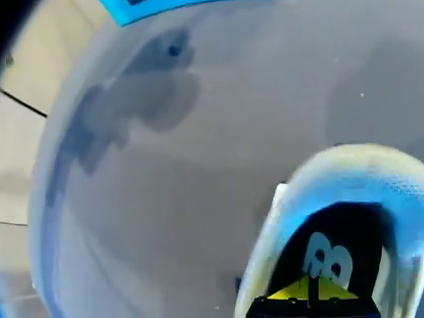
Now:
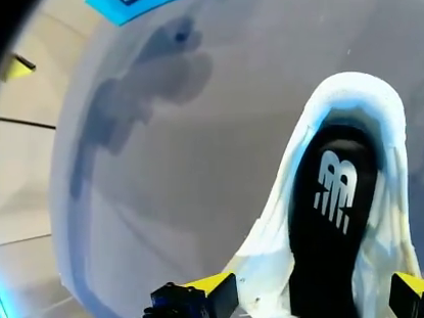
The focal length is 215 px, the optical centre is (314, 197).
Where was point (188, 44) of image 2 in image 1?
[180, 61]
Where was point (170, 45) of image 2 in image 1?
[161, 59]
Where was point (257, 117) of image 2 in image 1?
[244, 162]
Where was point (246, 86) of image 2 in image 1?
[235, 121]
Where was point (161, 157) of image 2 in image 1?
[132, 191]
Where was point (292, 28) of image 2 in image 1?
[297, 57]
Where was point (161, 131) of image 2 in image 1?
[136, 159]
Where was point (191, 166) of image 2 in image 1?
[162, 208]
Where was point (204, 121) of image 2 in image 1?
[182, 157]
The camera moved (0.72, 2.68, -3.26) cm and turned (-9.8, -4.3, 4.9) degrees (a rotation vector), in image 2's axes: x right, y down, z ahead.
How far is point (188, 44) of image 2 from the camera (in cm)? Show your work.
Same point in image 1: (180, 61)
Lens distortion: too large to triangulate
Depth by eye ≈ 19.5 cm
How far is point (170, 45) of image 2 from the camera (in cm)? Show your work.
Same point in image 1: (161, 59)
Lens distortion: too large to triangulate
Depth by eye ≈ 19.5 cm
